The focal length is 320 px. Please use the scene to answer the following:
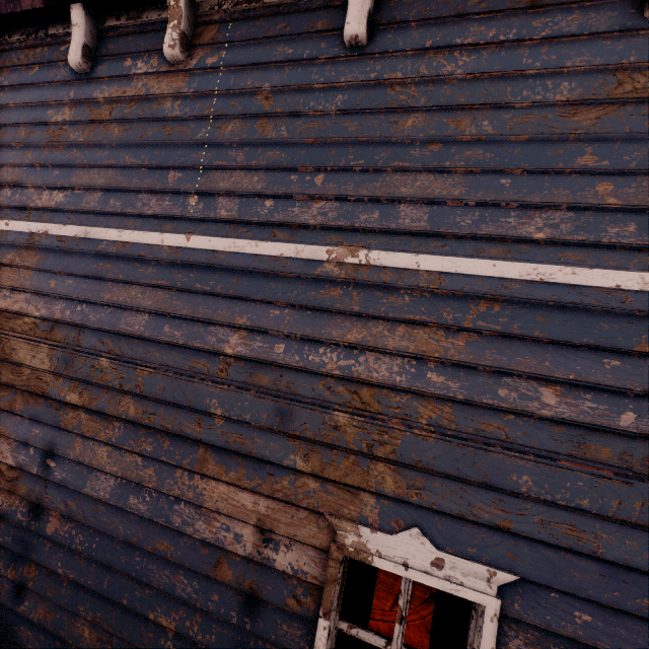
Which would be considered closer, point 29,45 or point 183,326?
point 183,326

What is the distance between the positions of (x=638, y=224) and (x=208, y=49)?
3.36m

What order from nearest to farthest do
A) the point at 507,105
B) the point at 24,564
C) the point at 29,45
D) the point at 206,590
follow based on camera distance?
the point at 507,105, the point at 206,590, the point at 24,564, the point at 29,45

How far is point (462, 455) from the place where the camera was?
1879 millimetres

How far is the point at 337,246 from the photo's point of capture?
2217 millimetres

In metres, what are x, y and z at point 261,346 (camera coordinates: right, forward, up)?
(-0.45, 2.30, -0.15)

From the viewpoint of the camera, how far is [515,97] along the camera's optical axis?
6.59ft

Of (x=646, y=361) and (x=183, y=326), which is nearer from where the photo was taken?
(x=646, y=361)

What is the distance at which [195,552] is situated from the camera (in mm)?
2273

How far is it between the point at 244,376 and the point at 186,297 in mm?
797

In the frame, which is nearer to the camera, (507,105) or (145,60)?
(507,105)

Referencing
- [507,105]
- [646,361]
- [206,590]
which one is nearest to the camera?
[646,361]

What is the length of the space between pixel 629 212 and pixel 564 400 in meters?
1.10

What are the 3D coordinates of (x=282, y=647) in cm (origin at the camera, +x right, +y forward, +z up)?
(-27, 205, -205)

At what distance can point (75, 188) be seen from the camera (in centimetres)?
296

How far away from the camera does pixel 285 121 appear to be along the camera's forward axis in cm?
245

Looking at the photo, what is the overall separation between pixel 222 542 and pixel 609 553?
2249 millimetres

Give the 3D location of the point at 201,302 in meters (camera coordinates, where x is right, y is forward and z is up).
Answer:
(-0.94, 2.48, 0.17)

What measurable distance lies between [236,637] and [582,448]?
2.44 metres

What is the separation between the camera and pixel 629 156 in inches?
71.5

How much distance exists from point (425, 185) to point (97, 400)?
297 cm

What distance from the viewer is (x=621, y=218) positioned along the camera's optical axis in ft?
5.91

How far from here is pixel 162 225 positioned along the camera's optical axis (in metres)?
2.65
